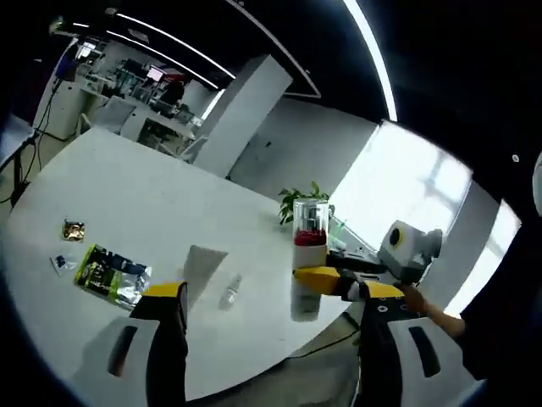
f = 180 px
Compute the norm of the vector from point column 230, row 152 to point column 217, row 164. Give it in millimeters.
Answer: That's roughly 336 millimeters.
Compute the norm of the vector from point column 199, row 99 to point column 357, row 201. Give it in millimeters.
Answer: That's roughly 5695 millimeters.
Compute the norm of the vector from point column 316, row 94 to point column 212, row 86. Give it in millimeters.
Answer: That's roughly 3955 millimeters.
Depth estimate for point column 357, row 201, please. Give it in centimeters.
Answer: About 244.7 centimeters.
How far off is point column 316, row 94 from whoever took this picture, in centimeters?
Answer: About 316.2 centimeters from the camera.
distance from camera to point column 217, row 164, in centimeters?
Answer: 307.8 centimeters from the camera.
